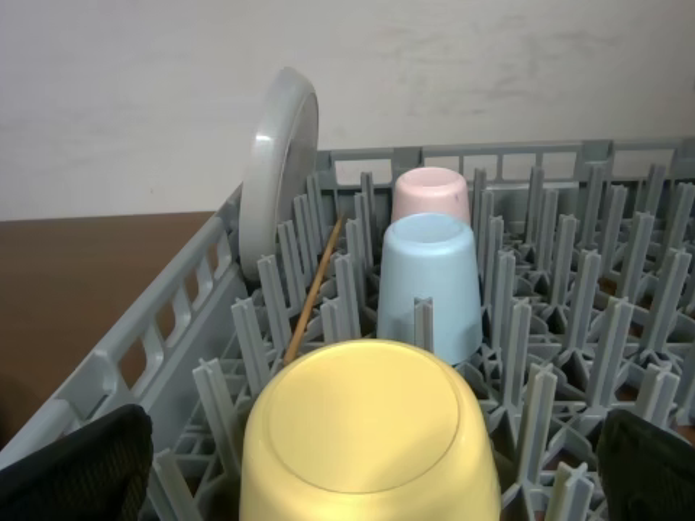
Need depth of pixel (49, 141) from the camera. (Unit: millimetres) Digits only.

633

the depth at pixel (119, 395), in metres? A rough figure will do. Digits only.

0.25

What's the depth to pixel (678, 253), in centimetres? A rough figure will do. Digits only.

28

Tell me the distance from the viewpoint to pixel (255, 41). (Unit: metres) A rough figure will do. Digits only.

0.55

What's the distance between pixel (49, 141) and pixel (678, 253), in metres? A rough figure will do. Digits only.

0.71

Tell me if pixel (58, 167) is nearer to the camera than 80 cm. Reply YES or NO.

YES

